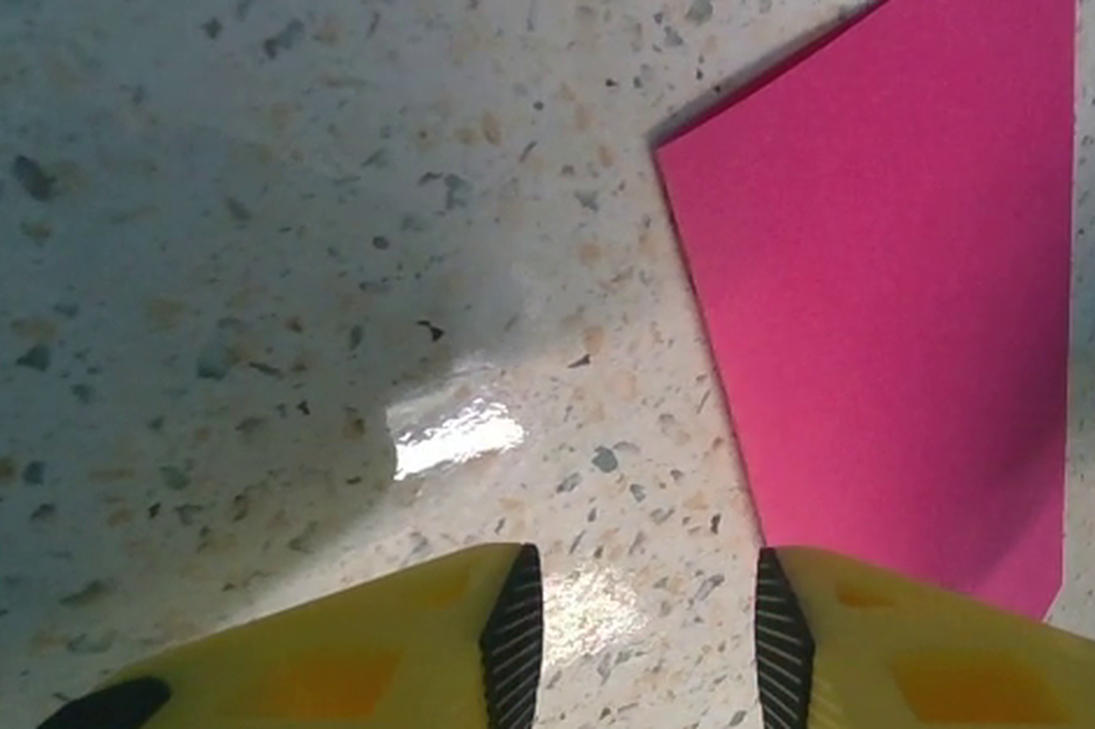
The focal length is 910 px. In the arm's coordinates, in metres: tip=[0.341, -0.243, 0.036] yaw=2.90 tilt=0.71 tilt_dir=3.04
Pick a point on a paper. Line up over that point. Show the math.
Paper: pixel (893, 259)
Where the gripper would land: (518, 479)
Gap right in the picture ≈ 0.070 m
Gap up in the picture ≈ 0.011 m
Picture right, in the arm's axes = (cos(yaw), sin(yaw)) = (cos(2.90), sin(2.90)) = (-0.971, 0.239)
Picture up, in the arm's axes = (-sin(yaw), cos(yaw)) = (-0.239, -0.971)
Move = gap right × picture right + gap up × picture up = 0.070 × (-0.971, 0.239) + 0.011 × (-0.239, -0.971) = (-0.071, 0.006) m
New position = tip + move = (0.341, -0.243) + (-0.071, 0.006) = (0.270, -0.237) m
Length of the move = √((-0.071)² + 0.006²) = 0.071 m
Lined up to begin with (within 0.02 m)? 0.071 ≥ 0.02, so no
